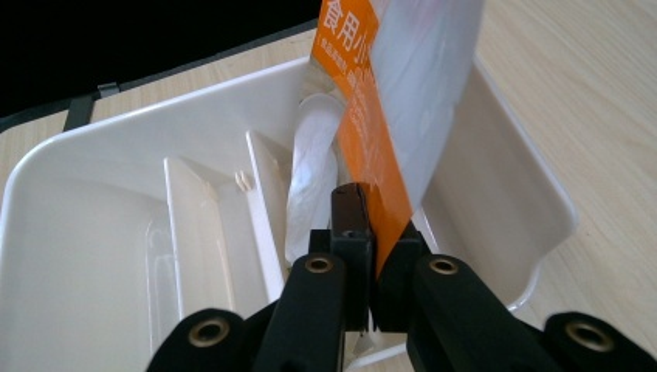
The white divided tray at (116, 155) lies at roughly 7.4 in from the camera.
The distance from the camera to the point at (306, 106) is 7.6 in.
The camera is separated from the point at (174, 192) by 7.3 in.
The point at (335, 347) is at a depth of 2.0 in.
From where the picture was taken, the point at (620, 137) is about 9.3 in away.
